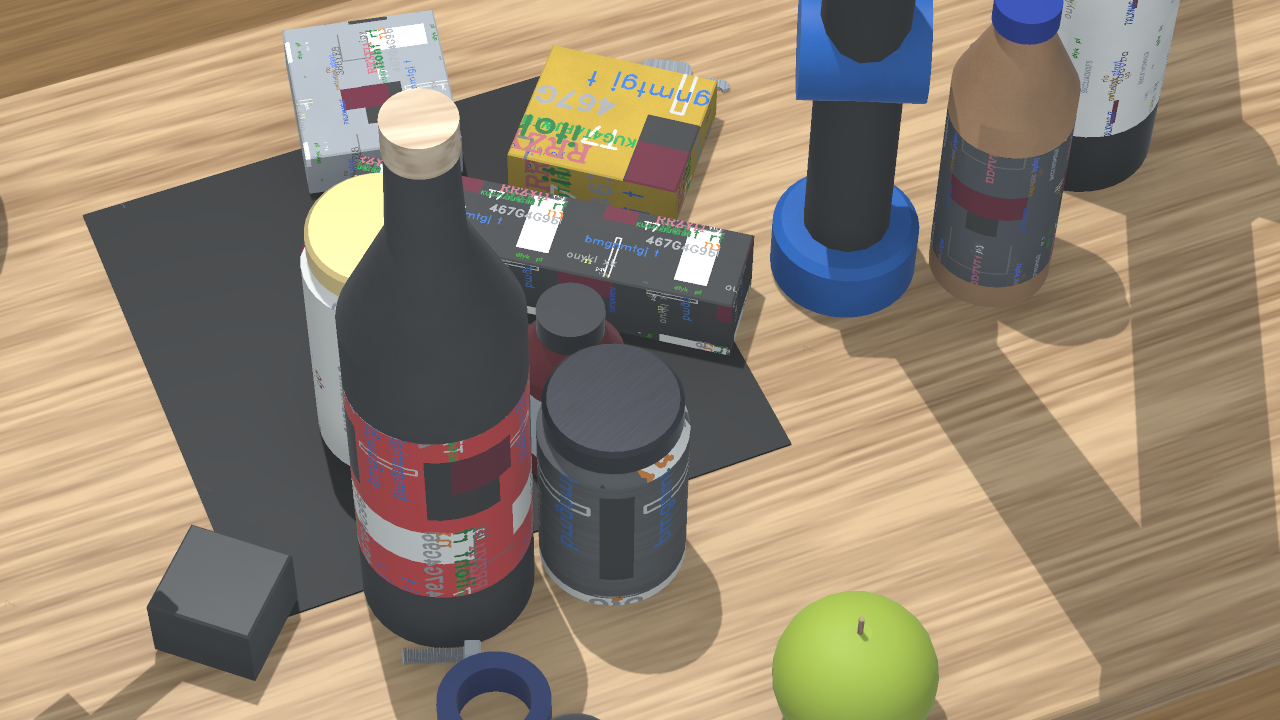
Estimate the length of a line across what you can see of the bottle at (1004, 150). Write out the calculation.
True span ~ 5.7 cm
Endpoints: (943, 142), (1068, 159)
Apparent span = sqrt((1068 - 943)**2 + (159 - 142)**2) = 126 px
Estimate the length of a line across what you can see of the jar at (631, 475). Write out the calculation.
True span ~ 6.4 cm
Endpoints: (537, 475), (688, 475)
Apparent span = 688 - 537 = 151 px
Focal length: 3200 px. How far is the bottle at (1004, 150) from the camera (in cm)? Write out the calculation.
Distance from the camera = focal length * true span / apparent span = 3200 * 5.7 / 126 = 144.8 cm
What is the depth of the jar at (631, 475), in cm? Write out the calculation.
Distance from the camera = focal length * true span / apparent span = 3200 * 6.4 / 151 = 135.6 cm
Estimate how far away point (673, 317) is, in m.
1.476
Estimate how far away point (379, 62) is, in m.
1.564
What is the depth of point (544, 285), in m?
1.482
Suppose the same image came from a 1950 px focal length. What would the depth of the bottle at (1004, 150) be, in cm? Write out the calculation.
Distance from the camera = focal length * true span / apparent span = 1950 * 5.7 / 126 = 88.2 cm
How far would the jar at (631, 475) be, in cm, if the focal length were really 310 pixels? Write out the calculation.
Distance from the camera = focal length * true span / apparent span = 310 * 6.4 / 151 = 13.1 cm
